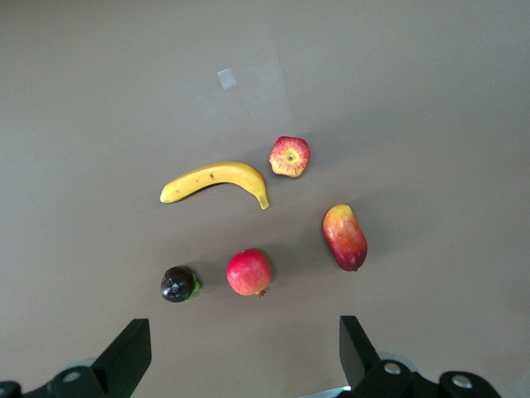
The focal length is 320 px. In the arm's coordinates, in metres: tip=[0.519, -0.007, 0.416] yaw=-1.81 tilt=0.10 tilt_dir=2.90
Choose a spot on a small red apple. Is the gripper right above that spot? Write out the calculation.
Small red apple: at (290, 157)
Going straight down, the gripper lands at: (261, 194)
Error right in the image ~ 0.048 m
Error up in the image ~ 0.065 m
Image right, in the arm's axes = (cos(yaw), sin(yaw)) = (cos(-1.81), sin(-1.81)) = (-0.237, -0.972)
Image up, in the arm's axes = (-sin(yaw), cos(yaw)) = (0.972, -0.237)
Move = error right * image right + error up * image up = 0.048 * (-0.237, -0.972) + 0.065 * (0.972, -0.237) = (0.052, -0.062) m
Target = tip + move = (0.519, -0.007) + (0.052, -0.062) = (0.571, -0.069) m
Distance to move = sqrt(0.052**2 + (-0.062)**2) = 0.081 m
Lined up (within 0.02 m)? 0.081 >= 0.02, so no
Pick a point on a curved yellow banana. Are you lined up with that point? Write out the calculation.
Curved yellow banana: at (238, 173)
Going straight down, the gripper lands at: (261, 194)
Error right in the image ~ -0.039 m
Error up in the image ~ 0.038 m
Image right, in the arm's axes = (cos(yaw), sin(yaw)) = (cos(-1.81), sin(-1.81)) = (-0.237, -0.972)
Image up, in the arm's axes = (-sin(yaw), cos(yaw)) = (0.972, -0.237)
Move = error right * image right + error up * image up = -0.039 * (-0.237, -0.972) + 0.038 * (0.972, -0.237) = (0.046, 0.029) m
Target = tip + move = (0.519, -0.007) + (0.046, 0.029) = (0.565, 0.022) m
Distance to move = sqrt(0.046**2 + 0.029**2) = 0.054 m
Lined up (within 0.02 m)? 0.054 >= 0.02, so no
